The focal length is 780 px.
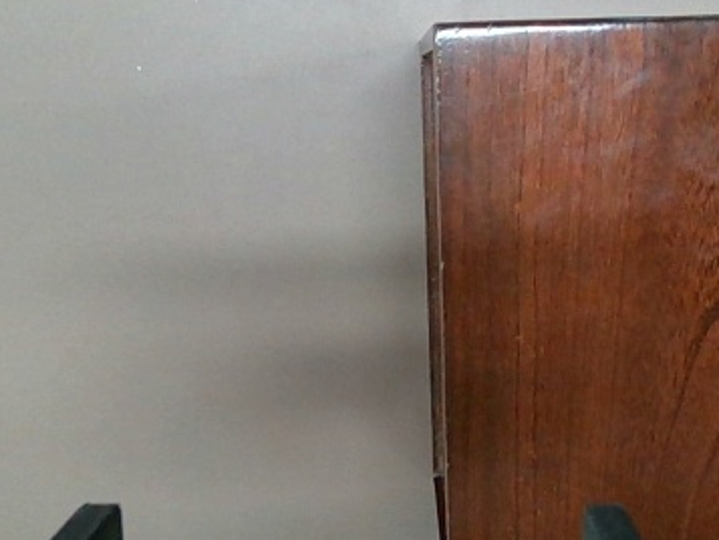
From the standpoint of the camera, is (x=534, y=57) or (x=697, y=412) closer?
(x=534, y=57)

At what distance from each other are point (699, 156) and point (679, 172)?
1.2cm

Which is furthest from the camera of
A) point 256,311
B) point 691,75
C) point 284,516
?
point 284,516

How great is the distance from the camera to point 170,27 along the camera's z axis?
55.3 cm

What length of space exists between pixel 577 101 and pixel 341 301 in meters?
0.29

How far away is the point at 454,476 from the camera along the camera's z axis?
1.309 feet

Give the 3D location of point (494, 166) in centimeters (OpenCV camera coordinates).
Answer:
(6.3, -4.8, 35.9)

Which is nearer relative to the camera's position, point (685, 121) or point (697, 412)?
point (685, 121)

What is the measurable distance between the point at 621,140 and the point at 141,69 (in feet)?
1.16

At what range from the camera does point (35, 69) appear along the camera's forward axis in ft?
1.84

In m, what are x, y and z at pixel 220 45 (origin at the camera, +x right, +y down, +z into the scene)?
(-0.098, -0.160, 0.554)

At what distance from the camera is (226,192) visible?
579 mm

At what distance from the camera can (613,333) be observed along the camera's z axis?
1.236 ft

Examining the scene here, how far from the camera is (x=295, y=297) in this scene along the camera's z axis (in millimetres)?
596

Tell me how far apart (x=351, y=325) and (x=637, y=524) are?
10.41 inches

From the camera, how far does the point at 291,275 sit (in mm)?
593

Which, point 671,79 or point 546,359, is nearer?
point 671,79

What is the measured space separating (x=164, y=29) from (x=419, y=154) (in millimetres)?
202

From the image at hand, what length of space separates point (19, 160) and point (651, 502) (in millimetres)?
481

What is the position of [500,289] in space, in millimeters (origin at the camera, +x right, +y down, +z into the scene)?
(68, 9, 373)

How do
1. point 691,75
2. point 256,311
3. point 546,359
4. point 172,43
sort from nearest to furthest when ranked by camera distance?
point 691,75, point 546,359, point 172,43, point 256,311

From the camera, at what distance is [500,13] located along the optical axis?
544 millimetres

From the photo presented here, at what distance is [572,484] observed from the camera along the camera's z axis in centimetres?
39.7
